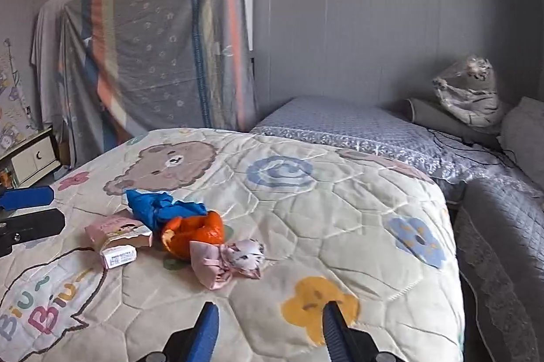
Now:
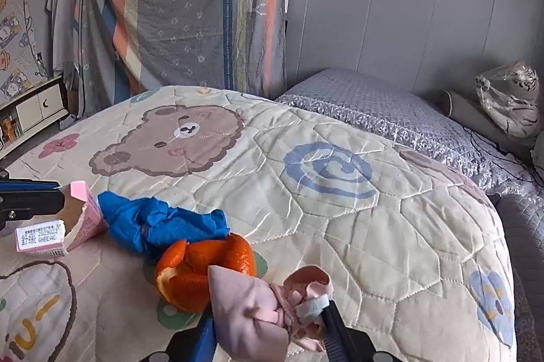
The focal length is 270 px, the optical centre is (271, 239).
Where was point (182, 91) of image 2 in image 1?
[167, 133]
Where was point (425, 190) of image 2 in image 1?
[356, 174]
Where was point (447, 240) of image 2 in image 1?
[369, 202]
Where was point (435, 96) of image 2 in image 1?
[398, 106]
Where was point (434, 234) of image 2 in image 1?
[357, 199]
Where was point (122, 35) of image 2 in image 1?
[106, 86]
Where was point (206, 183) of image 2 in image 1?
[191, 192]
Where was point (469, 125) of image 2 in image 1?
[433, 126]
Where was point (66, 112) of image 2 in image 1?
[58, 164]
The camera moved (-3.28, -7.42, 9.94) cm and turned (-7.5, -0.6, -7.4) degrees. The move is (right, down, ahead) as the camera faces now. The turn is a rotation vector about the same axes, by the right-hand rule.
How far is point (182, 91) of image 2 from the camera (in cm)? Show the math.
Same point in image 1: (167, 133)
Lens distortion: too large to triangulate
Estimated depth ≈ 47.4 cm
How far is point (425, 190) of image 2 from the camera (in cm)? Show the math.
Same point in image 1: (356, 174)
Lens distortion: too large to triangulate
Estimated depth ≈ 28.0 cm
